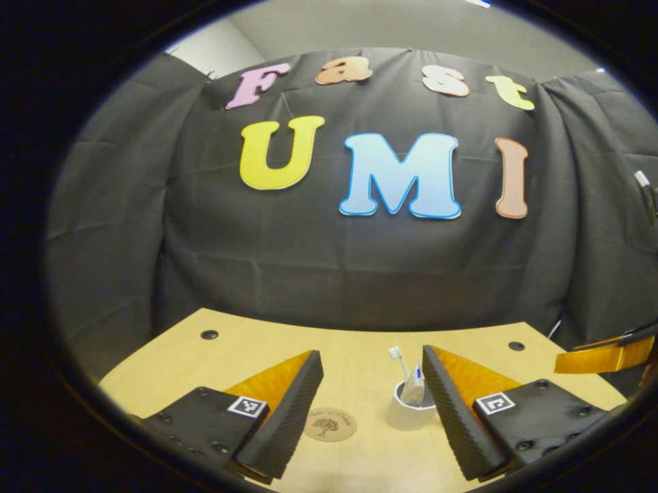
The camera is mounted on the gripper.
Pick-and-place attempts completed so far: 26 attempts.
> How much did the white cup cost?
Can't tell from the photo
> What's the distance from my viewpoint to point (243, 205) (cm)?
81.8
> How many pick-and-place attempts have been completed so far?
26 attempts
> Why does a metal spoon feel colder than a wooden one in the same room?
Metal conducts heat away from your hand faster than wood does.
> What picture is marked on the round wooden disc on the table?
A dark tree
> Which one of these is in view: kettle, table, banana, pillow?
Table
